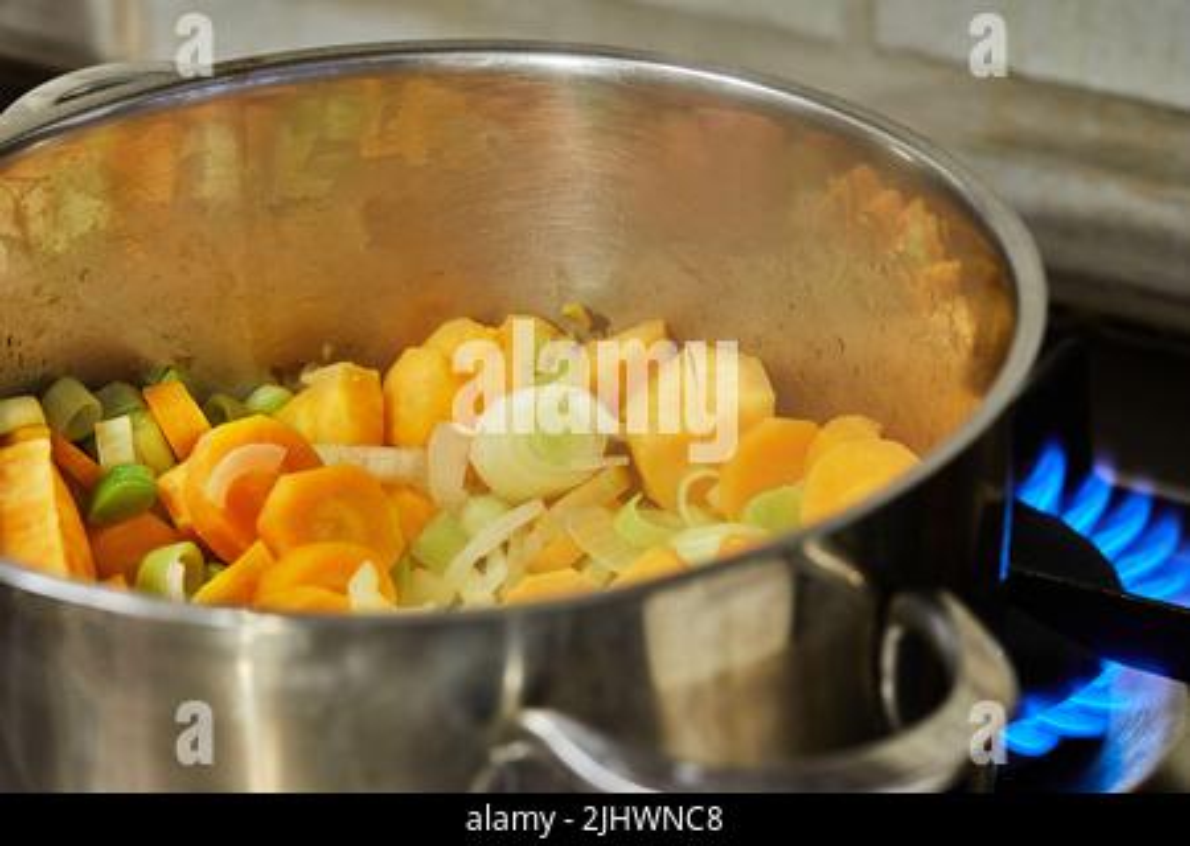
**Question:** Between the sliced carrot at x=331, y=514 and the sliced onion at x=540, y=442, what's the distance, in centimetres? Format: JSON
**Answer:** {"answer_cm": 6.2}

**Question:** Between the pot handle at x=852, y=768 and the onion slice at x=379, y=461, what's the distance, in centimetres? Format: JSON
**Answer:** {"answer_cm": 22.0}

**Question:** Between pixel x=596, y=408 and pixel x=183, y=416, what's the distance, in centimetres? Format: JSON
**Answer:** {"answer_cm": 10.0}

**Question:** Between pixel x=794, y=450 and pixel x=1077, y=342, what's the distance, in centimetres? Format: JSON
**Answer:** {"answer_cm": 10.7}

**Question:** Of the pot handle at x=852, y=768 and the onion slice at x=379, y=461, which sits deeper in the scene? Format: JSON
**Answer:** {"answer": "onion slice"}

